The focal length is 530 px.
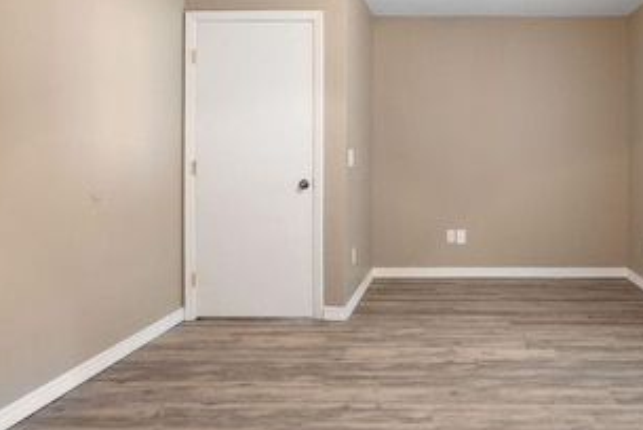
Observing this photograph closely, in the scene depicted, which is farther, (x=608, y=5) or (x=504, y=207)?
(x=504, y=207)

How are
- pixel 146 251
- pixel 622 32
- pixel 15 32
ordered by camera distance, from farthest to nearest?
pixel 622 32, pixel 146 251, pixel 15 32

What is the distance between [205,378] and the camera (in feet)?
9.89

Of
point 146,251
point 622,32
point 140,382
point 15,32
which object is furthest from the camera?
point 622,32

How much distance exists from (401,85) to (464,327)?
2.41m

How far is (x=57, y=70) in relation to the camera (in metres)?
2.82

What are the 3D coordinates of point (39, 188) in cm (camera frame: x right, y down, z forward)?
(-119, -15, 276)

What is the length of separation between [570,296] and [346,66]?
2.51 meters

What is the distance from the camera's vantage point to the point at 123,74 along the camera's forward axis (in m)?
3.28

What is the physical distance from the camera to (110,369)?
10.7 ft

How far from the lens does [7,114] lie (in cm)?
257

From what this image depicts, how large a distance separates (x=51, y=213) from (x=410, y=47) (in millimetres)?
3177

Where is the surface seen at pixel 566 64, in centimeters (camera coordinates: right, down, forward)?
(228, -141, 443)

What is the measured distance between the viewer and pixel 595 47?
435 cm

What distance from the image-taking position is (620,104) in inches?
171

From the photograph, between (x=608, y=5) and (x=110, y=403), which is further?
(x=608, y=5)

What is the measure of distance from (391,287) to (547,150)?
190 centimetres

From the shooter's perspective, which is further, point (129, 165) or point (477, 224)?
point (477, 224)

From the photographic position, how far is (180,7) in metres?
3.80

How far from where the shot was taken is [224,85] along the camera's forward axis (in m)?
3.81

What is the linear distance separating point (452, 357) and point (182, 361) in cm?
148

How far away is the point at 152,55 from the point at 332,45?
1097 mm

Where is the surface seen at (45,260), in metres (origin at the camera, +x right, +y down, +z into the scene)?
(-1.19, 0.18, 2.85)
